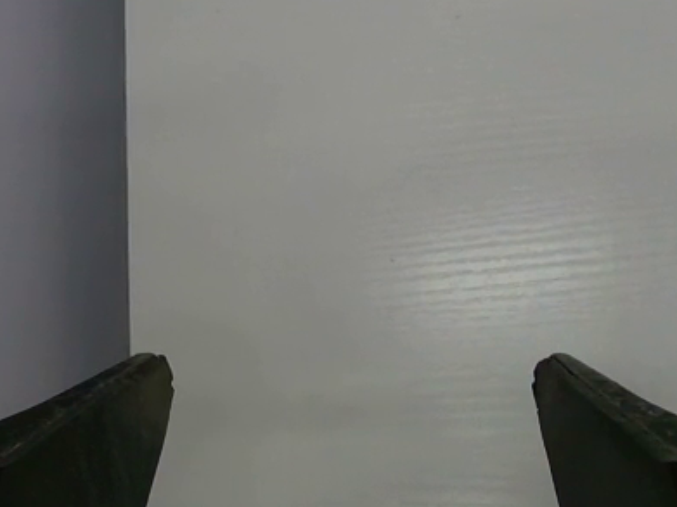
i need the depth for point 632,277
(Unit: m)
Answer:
It's 0.244 m away.
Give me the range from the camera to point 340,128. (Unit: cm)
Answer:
28.8 cm from the camera.
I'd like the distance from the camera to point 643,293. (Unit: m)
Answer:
Point 643,293 sits about 0.243 m away.
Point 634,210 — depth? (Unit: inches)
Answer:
Roughly 9.7 in from the viewpoint.
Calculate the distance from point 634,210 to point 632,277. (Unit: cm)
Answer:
I'd say 2.5 cm.
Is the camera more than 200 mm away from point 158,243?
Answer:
Yes.
